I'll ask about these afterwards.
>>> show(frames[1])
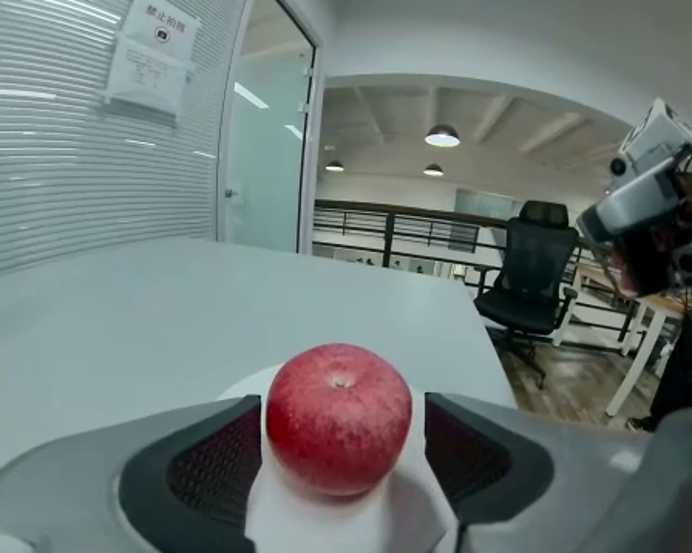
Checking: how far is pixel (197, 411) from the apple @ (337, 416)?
About 4.7cm.

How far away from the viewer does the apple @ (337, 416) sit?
Roughly 7.1cm from the viewpoint.

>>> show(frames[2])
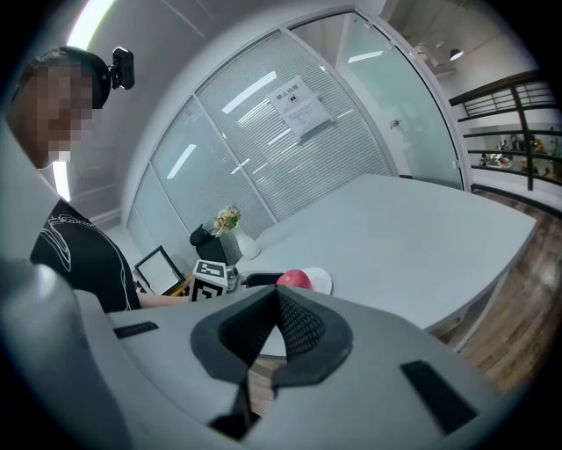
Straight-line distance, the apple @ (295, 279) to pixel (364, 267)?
That's roughly 15.1cm.

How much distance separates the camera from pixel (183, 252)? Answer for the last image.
Around 169.0cm.

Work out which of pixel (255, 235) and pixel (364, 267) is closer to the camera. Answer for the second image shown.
Pretty sure it's pixel (364, 267).

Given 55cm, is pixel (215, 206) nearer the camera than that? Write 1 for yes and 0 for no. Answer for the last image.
0

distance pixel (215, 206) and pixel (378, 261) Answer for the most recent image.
~140.8cm

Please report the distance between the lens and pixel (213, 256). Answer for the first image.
Somewhere near 55.1cm.

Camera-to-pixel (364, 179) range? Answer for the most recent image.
Estimated at 76.5cm.

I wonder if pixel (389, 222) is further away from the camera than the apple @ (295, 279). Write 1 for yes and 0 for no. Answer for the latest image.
1

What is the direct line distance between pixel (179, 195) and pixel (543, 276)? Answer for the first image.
Approximately 215.8cm.

